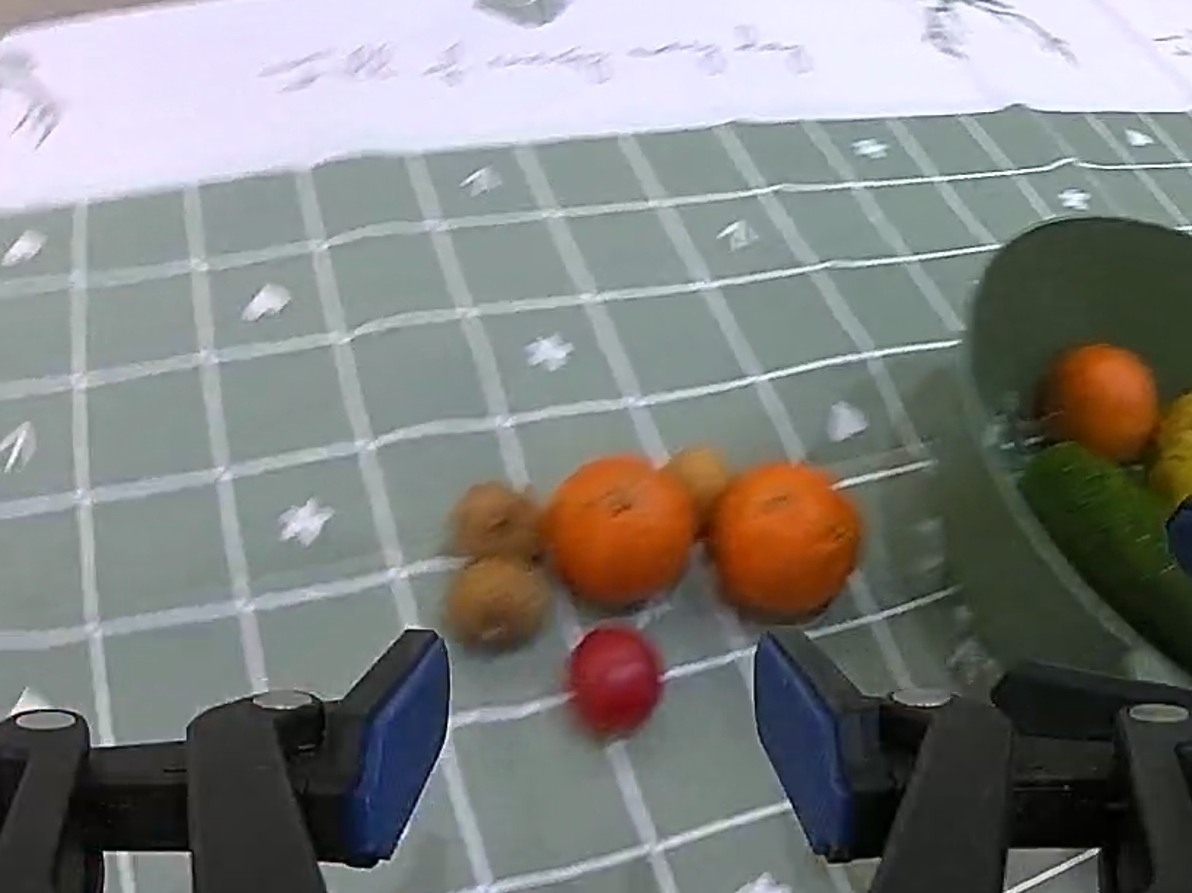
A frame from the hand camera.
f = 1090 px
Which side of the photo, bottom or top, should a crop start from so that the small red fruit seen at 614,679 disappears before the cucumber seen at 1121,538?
bottom
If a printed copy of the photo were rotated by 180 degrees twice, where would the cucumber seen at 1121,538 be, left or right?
right
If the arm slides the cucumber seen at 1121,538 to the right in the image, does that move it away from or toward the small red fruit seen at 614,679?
away from
